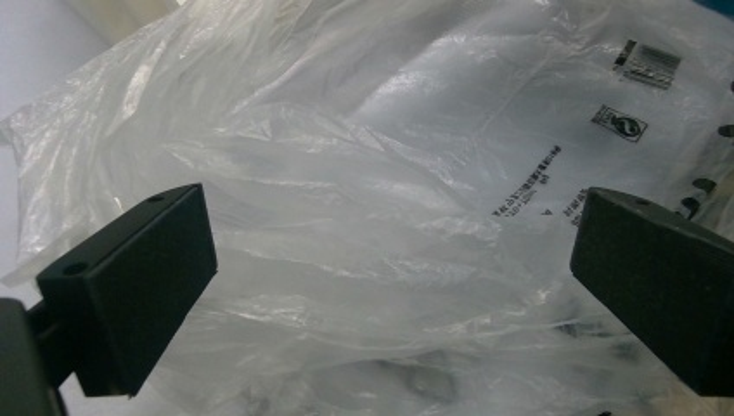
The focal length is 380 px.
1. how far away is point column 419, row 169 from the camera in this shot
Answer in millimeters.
158
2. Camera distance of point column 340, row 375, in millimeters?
120
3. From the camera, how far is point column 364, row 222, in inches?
5.2
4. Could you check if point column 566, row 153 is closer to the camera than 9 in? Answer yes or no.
Yes
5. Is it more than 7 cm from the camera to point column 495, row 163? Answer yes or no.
Yes
